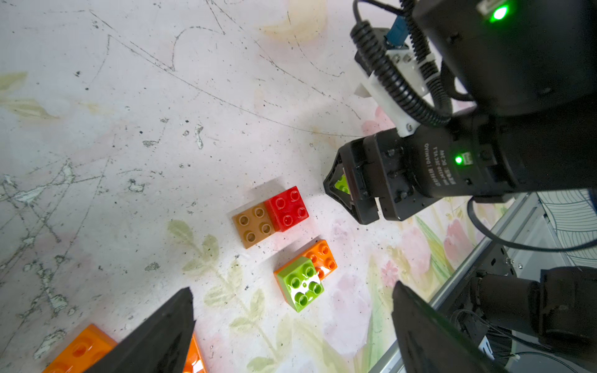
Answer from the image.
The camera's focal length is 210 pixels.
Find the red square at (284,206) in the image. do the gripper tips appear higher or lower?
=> The gripper tips are lower in the image.
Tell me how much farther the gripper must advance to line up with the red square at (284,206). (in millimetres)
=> That'd be 104 mm.
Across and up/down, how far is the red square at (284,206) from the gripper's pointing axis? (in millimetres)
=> The alignment correction needed for the red square at (284,206) in the gripper frame is 9 mm to the left and 21 mm down.
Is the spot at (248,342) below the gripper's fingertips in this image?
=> Yes.
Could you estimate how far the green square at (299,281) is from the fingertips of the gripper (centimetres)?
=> About 9.6 cm straight-line.
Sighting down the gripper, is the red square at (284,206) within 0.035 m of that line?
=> yes
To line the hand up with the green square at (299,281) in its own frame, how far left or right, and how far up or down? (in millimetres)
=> It's 5 mm to the right and 70 mm down in the gripper's frame.
